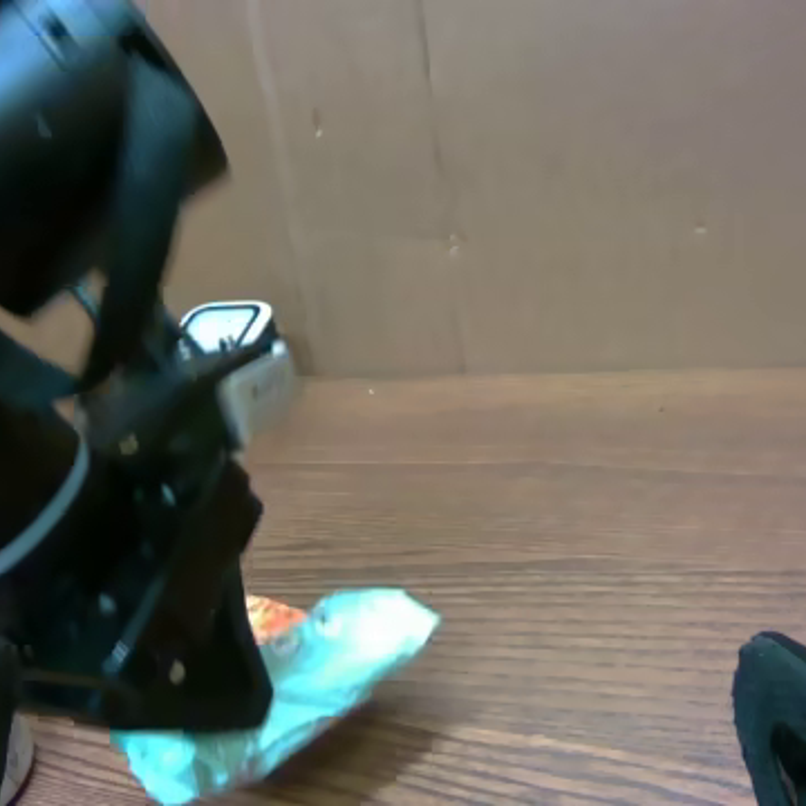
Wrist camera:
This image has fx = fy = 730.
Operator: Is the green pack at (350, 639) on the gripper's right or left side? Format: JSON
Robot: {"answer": "left"}
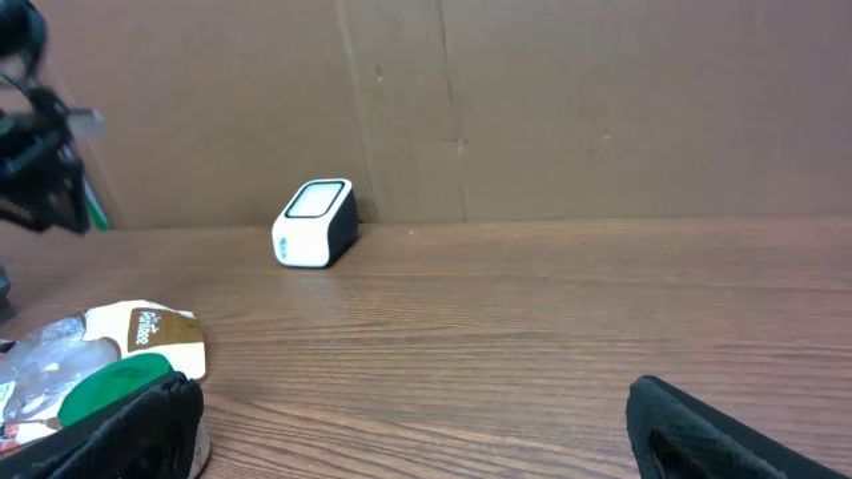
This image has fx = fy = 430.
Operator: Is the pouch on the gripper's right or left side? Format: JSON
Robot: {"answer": "left"}
